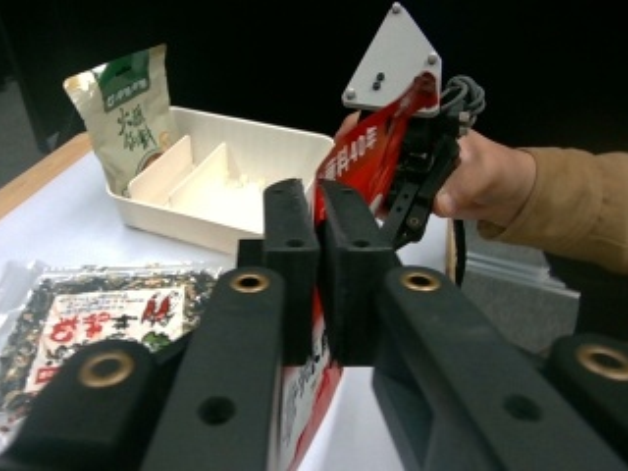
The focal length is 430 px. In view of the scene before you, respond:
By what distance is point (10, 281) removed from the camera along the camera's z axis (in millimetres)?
389

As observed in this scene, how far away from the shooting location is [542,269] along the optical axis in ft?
4.851

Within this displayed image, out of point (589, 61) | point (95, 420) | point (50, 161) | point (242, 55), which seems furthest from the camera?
point (242, 55)

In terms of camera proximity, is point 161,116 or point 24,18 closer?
point 161,116

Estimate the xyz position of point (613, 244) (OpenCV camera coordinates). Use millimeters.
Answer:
(239, 7, 360)

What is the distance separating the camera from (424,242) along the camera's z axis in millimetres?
504

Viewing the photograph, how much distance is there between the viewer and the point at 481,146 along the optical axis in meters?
0.319

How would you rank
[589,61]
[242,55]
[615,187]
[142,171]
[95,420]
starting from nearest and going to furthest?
[95,420] < [615,187] < [142,171] < [589,61] < [242,55]

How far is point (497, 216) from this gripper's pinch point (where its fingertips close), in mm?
288

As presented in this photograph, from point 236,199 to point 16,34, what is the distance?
117.7 cm

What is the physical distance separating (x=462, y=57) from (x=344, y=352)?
0.977m

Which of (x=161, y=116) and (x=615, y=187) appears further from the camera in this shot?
(x=161, y=116)

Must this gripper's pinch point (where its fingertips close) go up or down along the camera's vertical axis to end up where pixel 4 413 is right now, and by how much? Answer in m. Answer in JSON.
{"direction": "down", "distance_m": 0.136}

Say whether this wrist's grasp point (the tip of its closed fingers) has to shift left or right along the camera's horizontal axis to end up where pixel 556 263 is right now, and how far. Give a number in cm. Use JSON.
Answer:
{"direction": "right", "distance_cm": 26.6}

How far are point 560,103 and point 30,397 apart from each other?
40.81 inches

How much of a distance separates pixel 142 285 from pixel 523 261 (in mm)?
1404

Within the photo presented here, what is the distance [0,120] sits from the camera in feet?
6.490

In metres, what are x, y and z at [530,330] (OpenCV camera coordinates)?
(0.634, 0.281, 1.300)

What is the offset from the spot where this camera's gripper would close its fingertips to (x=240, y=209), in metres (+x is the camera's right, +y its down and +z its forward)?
(-0.087, -0.028, 0.409)

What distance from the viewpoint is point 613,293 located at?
450mm

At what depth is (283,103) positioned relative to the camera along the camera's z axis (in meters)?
1.093

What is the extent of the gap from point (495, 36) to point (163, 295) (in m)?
0.845

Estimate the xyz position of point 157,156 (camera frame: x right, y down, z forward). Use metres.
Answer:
(-0.189, -0.096, 0.500)

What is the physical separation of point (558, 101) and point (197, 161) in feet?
2.567

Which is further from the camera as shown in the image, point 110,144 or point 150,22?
point 150,22

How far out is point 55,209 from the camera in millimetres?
495

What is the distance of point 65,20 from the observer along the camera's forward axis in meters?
1.236
